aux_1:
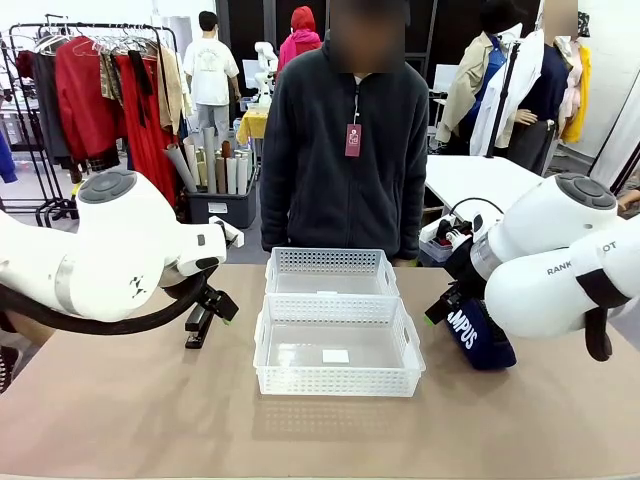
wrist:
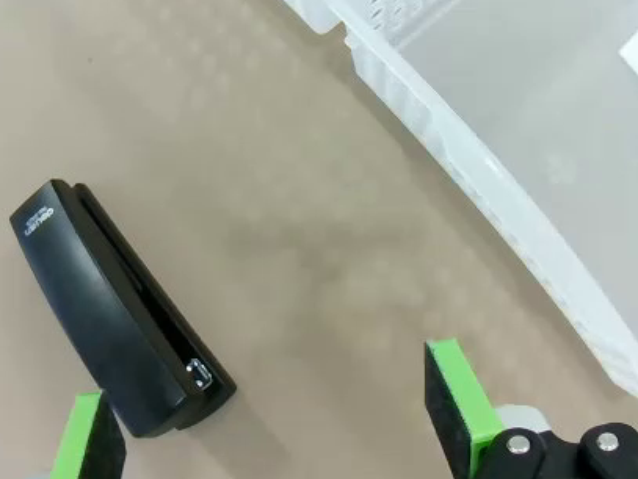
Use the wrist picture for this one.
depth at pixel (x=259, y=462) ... 234 mm
